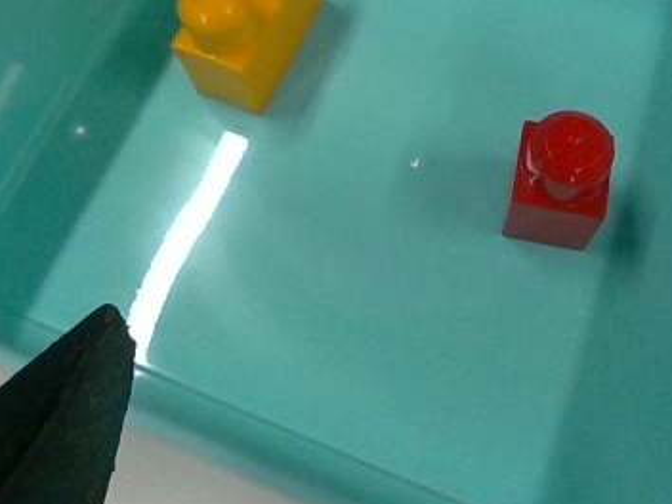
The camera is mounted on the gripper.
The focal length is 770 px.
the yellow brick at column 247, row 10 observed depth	266 millimeters
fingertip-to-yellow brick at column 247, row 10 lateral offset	Left: 56 millimeters
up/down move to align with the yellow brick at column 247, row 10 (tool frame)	Down: 25 millimeters
